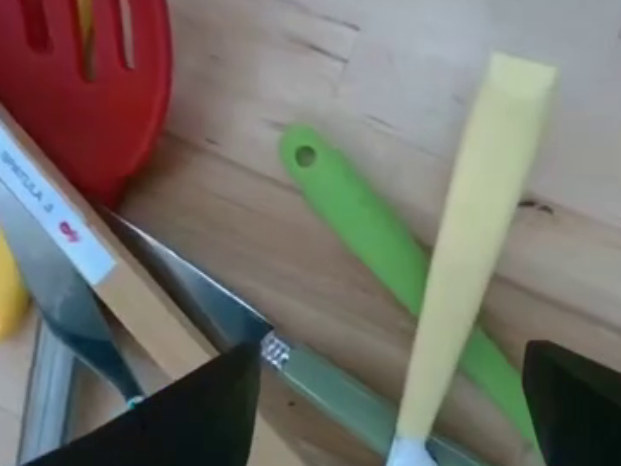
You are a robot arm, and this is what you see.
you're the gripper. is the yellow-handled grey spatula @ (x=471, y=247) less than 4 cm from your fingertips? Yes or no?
No

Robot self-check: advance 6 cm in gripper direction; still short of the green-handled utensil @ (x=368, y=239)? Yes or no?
Yes

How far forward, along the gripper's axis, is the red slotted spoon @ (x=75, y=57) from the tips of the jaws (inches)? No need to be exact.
Around 3 in

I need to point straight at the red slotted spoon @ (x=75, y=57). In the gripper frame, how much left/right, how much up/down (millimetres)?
Left: 93 mm, up: 55 mm

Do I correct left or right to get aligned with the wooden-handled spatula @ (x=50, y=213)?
Left

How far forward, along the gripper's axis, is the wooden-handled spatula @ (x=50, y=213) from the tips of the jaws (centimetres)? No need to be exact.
Around 7 cm

